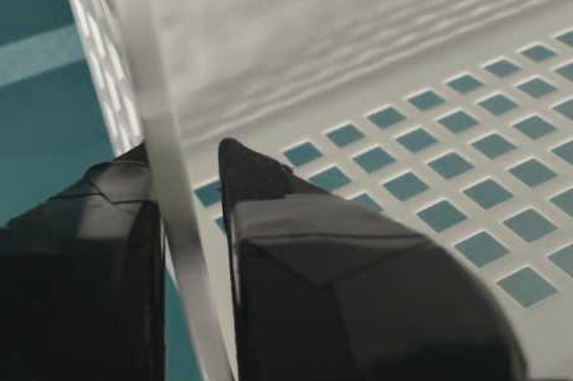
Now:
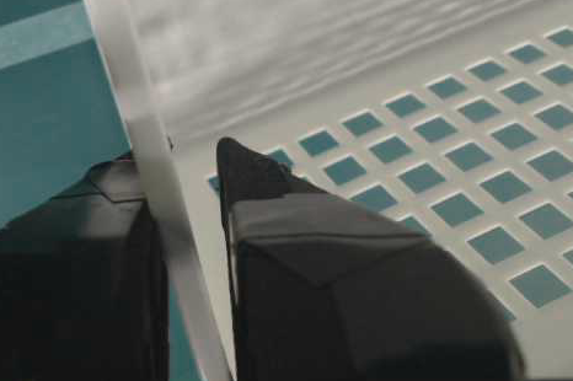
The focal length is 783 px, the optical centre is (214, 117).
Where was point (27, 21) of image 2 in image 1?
[16, 45]
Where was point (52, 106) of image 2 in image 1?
[37, 125]
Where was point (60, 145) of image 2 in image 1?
[44, 162]
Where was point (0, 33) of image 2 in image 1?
out of view
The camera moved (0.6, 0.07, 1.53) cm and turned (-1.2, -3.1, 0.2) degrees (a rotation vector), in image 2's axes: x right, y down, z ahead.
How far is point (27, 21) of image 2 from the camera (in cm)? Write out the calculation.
Match in image 1: (16, 45)
Lens distortion: small
With the camera's turn undone = (16, 45) rotated by (1.2, 3.1, -0.2) degrees = (60, 30)
Shift in x = 60 - 27 = 33 px
Pixels from centre = 60 - 214 = -154 px
Depth = (focal length × move right - pixels from centre × move ahead) / shift = (783 × 0.6 - (-154) × 1.53) / 33 = (469.8 - (-235.62)) / 33 = 705.42 / 33 = 21.4 cm
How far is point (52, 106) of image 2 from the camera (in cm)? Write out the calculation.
Match in image 1: (37, 125)
Lens distortion: small
With the camera's turn undone = (37, 125) rotated by (1.2, 3.1, -0.2) degrees = (81, 109)
Shift in x = 81 - 52 = 29 px
Pixels from centre = 81 - 214 = -133 px
Depth = (focal length × move right - pixels from centre × move ahead) / shift = (783 × 0.6 - (-133) × 1.53) / 29 = (469.8 - (-203.49)) / 29 = 673.29 / 29 = 23.2 cm
